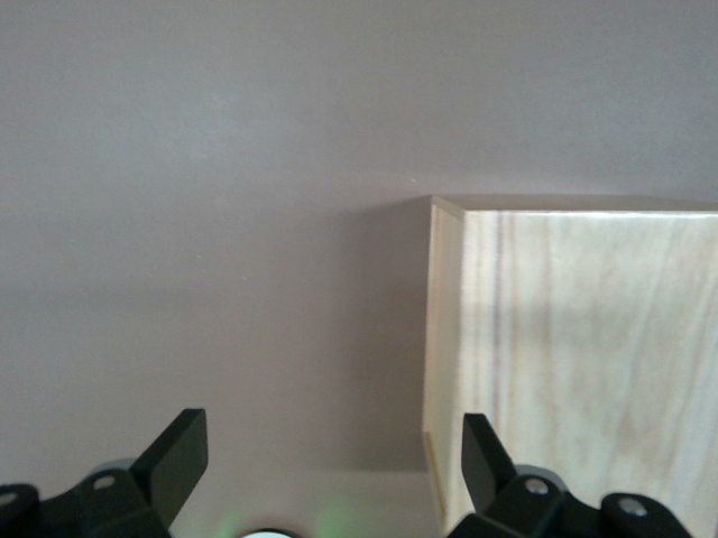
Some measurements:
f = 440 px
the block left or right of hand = right
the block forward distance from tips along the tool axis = 20.6 cm
